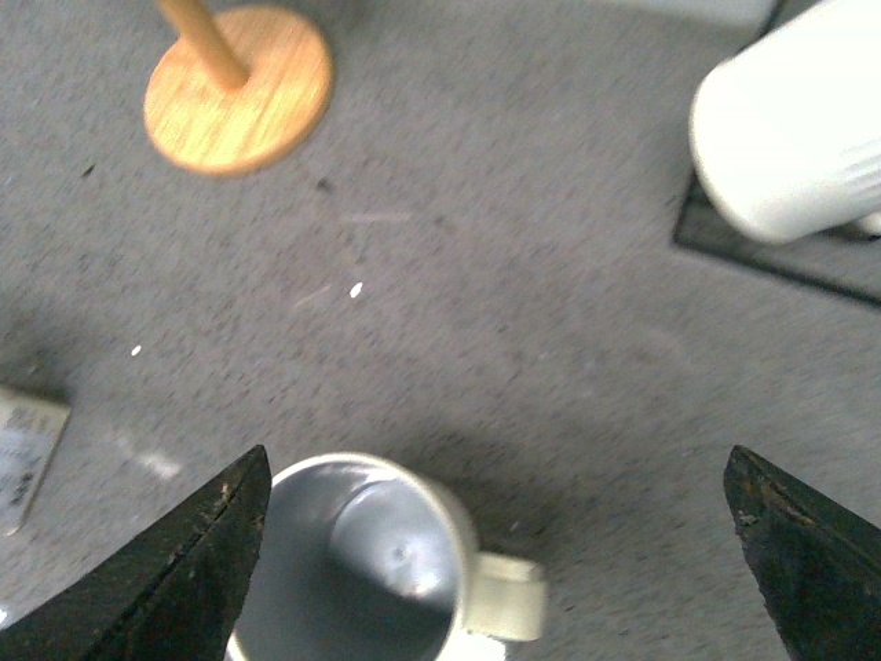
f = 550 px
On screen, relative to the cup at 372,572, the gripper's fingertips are higher.
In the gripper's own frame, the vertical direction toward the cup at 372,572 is down.
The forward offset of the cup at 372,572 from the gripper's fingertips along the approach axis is 0.09 m.
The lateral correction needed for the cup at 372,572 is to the left.
